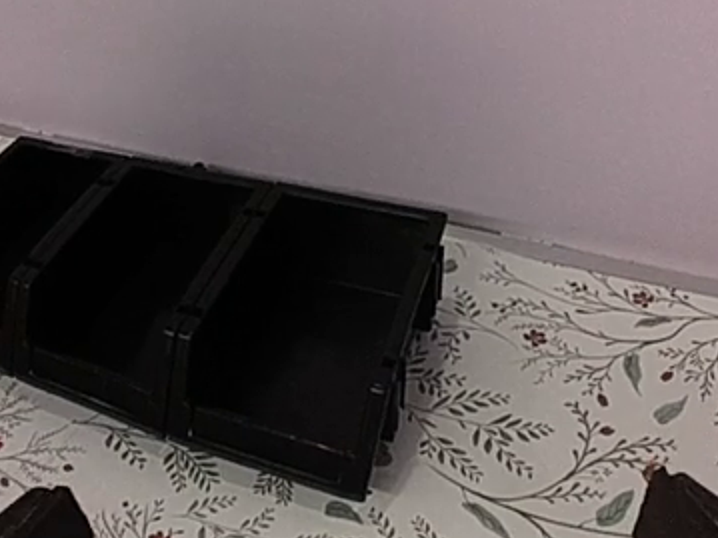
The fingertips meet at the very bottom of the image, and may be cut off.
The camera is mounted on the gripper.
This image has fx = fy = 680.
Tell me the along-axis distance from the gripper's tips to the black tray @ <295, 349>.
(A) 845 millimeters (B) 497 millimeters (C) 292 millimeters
(C)
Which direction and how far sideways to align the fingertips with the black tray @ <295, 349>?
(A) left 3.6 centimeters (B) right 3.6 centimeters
(A)
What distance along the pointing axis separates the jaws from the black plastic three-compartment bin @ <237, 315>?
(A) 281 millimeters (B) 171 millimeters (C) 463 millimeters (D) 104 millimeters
(A)
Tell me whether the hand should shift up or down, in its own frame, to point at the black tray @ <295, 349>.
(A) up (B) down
(B)
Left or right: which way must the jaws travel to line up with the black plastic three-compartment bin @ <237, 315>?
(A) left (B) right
(A)
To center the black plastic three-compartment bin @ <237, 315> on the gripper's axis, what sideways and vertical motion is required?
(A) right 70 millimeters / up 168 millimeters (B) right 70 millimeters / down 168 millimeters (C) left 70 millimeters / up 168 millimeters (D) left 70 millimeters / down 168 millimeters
(D)
